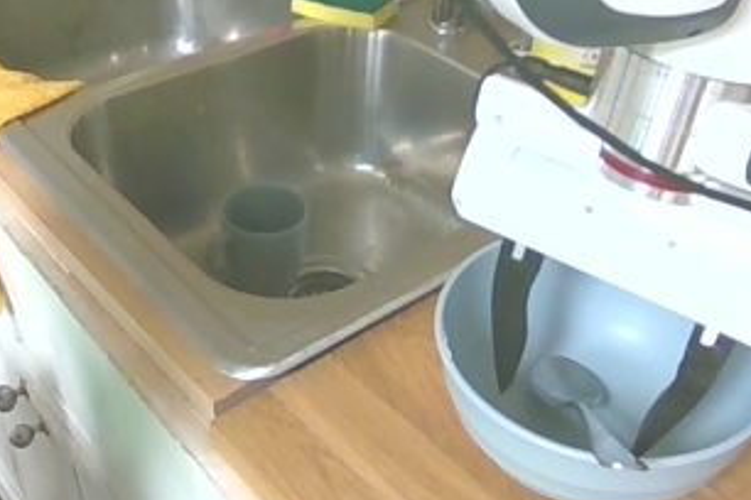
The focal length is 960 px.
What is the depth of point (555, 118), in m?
0.491
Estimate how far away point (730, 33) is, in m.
0.410
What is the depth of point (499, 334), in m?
0.551
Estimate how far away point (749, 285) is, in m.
0.454
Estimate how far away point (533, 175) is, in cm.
50.6
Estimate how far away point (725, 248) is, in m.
0.459
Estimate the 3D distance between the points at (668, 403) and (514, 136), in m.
0.161
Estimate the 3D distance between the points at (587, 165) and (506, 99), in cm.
5.6
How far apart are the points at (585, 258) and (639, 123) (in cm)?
8.9
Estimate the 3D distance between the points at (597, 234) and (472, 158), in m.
0.078
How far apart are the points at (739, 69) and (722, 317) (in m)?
0.123
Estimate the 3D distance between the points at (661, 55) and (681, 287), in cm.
12.1
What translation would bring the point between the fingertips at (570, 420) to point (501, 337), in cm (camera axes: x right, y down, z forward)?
-3.9, -4.8, -0.1
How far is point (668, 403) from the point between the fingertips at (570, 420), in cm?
6.7
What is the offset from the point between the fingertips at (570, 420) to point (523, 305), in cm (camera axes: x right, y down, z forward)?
-3.0, -6.7, -1.5
